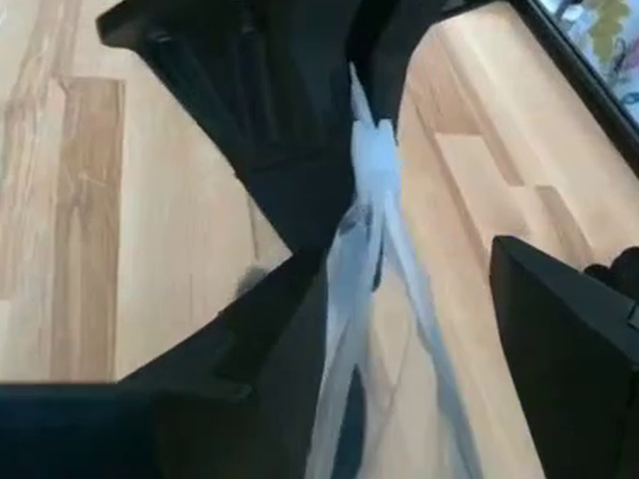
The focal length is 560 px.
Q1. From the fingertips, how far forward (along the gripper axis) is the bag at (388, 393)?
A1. 12.1 centimetres

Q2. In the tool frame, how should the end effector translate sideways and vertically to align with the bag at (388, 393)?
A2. 0.5 centimetres right, then 14.1 centimetres down

